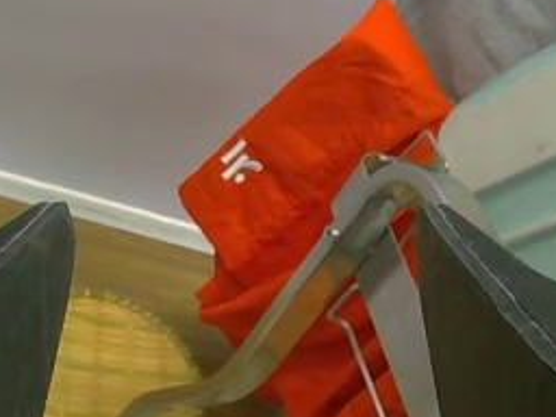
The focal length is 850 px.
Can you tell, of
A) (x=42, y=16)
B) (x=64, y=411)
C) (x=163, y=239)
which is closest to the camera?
(x=64, y=411)

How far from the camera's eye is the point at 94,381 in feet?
2.279

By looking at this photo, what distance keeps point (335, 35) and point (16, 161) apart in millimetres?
331

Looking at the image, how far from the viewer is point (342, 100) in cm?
58.5

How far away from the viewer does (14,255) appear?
120mm

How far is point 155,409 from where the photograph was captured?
1.701 ft

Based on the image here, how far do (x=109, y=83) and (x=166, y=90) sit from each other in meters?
0.052

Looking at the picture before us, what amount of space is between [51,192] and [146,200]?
97mm

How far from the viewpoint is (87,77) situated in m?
0.771

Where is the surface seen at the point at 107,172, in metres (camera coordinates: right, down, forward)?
(-0.169, -0.037, 0.847)

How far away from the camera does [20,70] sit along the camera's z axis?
2.484 feet

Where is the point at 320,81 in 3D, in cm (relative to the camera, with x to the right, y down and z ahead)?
(3.0, -8.9, 59.1)

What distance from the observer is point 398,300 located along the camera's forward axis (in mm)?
359

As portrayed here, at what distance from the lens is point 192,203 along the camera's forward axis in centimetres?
65.5

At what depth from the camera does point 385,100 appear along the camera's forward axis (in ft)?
1.875

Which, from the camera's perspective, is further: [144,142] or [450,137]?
[144,142]

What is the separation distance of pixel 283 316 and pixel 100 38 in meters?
0.424

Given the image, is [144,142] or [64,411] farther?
[144,142]

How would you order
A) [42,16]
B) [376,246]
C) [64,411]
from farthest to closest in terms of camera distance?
1. [42,16]
2. [64,411]
3. [376,246]

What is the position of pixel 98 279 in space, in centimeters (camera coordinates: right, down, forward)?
(-16.4, 6.3, 79.1)

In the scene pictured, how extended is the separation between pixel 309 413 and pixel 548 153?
0.333 m

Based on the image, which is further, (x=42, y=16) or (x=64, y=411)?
(x=42, y=16)

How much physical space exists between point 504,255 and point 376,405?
47.0 cm
